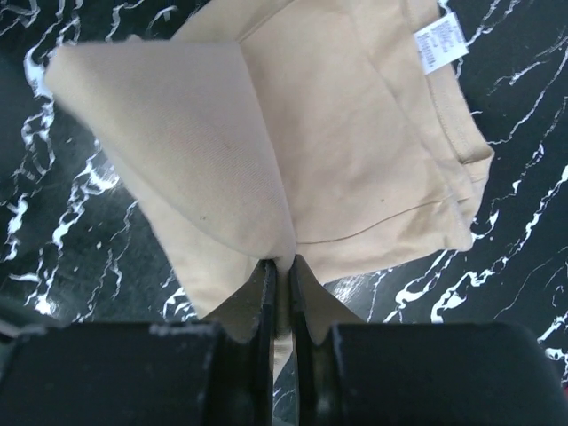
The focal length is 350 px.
lens-to-point column 49, row 49 distance (inches): 9.5
point column 138, row 198 vs point column 374, row 383 farther: point column 138, row 198
lens-to-point column 371, row 35 distance (inches): 10.1
